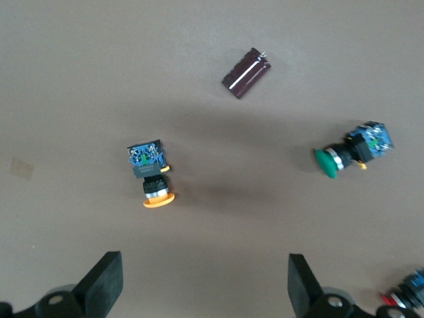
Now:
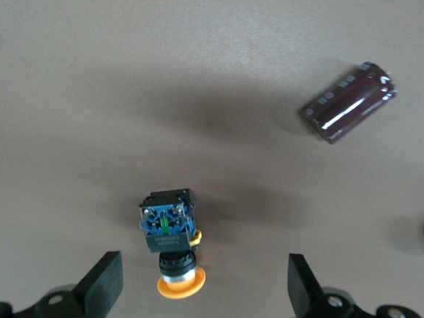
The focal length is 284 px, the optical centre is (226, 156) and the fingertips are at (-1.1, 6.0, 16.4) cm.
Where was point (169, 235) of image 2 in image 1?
[147, 165]
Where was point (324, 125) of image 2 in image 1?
[230, 86]
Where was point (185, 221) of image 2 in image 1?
[156, 155]
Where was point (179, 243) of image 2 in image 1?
[153, 170]
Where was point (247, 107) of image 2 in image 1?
[189, 83]
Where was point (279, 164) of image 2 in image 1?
[213, 117]
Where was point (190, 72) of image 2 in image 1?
[154, 65]
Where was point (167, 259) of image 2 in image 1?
[147, 182]
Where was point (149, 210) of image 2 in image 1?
[133, 150]
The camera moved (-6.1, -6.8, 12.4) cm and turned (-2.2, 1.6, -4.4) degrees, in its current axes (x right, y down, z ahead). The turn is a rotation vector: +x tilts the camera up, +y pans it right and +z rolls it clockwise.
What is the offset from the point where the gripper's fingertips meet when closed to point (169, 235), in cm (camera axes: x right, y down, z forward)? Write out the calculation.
Match in image 1: (147, 165)
Lens distortion: small
Without the rotation = (147, 165) rotated by (2.2, -1.6, 4.4) degrees = (138, 148)
Disparity in y = 148 − 235 = -87 px
Pixels from centre = 148 − 156 = -8 px
Depth = (focal length × move down − pixels from centre × move ahead) ÷ disparity = (284 × (-6.8) − (-8) × 12.4) ÷ (-87) = (-1931.2 − (-99.2)) ÷ (-87) = -1832 ÷ (-87) = 21.1 cm
Right of the camera = (x − centre x) × depth ÷ focal length = (169 − 226) × 21.1 ÷ 284 = -4.2 cm
Down from the camera = (y − centre y) × depth ÷ focal length = (235 − 156) × 21.1 ÷ 284 = 5.9 cm
From the fingertips = (right, down, depth) − fingertips = (-4.2, 5.9, 21.1) − (-1.1, 6.0, 16.4) = (-3.1, -0.1, 4.7) cm
Is that point where the fingertips would close? no
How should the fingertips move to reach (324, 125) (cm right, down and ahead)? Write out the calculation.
Match in image 1: (230, 86)
Lens distortion: small
Without the rotation = (230, 86) rotated by (2.2, -1.6, 4.4) degrees = (228, 75)
Disparity in x = 228 − 324 = -96 px
Pixels from centre = 228 − 226 = 2 px
Depth = (focal length × move right − pixels from centre × move ahead) ÷ disparity = (284 × (-6.1) − 2 × 12.4) ÷ (-96) = (-1732.4 − 24.8) ÷ (-96) = -1757.2 ÷ (-96) = 18.3 cm
Right of the camera = (x − centre x) × depth ÷ focal length = (324 − 226) × 18.3 ÷ 284 = 6.3 cm
Down from the camera = (y − centre y) × depth ÷ focal length = (125 − 156) × 18.3 ÷ 284 = -2.0 cm
From the fingertips = (right, down, depth) − fingertips = (6.3, -2.0, 18.3) − (-1.1, 6.0, 16.4) = (7.4, -8.0, 1.9) cm
Is that point where the fingertips would close? no
